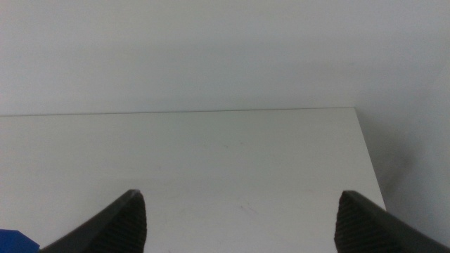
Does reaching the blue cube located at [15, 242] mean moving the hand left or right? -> left
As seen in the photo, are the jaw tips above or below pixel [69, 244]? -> above
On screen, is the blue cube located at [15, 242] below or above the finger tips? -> below
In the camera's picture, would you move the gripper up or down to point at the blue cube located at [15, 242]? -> down
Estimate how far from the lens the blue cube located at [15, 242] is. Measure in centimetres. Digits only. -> 38.8
